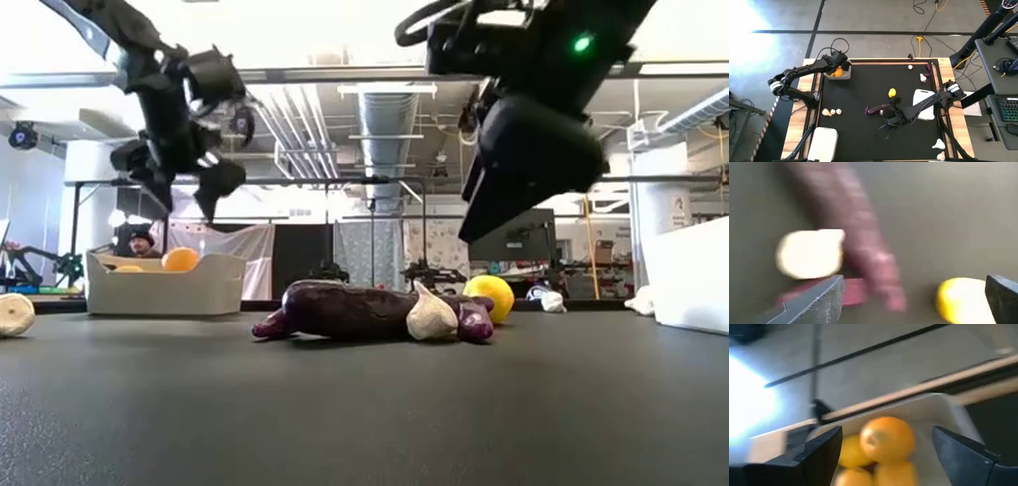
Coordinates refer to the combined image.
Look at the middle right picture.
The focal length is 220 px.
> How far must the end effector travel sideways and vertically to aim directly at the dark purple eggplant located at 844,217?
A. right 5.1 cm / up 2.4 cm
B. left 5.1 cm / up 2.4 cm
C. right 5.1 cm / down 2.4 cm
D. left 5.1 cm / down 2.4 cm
B
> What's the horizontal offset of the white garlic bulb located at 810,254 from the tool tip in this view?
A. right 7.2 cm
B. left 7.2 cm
B
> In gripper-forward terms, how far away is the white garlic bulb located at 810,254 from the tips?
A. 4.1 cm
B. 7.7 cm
A
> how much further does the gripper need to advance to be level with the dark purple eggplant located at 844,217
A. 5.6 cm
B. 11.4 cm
A
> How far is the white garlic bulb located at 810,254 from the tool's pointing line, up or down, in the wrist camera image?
up 0.2 cm
